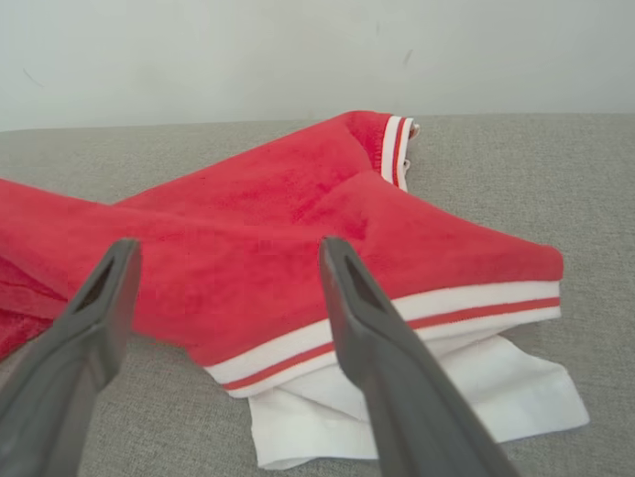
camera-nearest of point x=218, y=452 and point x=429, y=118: point x=218, y=452
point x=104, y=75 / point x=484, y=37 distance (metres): 0.50
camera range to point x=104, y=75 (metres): 0.60
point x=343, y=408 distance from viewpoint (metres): 0.19
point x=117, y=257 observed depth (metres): 0.09
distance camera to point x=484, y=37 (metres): 0.49
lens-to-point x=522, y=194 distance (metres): 0.29
